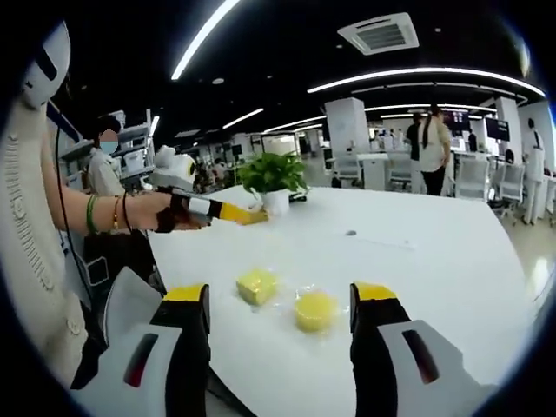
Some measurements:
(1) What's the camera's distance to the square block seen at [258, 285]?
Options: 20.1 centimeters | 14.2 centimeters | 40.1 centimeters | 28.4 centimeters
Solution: 40.1 centimeters
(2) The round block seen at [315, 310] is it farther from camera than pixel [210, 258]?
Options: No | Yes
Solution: No
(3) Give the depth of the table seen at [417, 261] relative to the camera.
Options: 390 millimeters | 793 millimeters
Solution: 390 millimeters
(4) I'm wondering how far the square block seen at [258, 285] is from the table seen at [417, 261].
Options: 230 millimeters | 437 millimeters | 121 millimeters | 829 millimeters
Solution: 437 millimeters
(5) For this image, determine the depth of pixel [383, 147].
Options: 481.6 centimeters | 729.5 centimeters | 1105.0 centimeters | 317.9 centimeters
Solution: 481.6 centimeters
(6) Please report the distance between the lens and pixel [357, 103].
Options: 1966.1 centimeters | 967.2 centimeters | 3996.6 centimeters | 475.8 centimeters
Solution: 475.8 centimeters
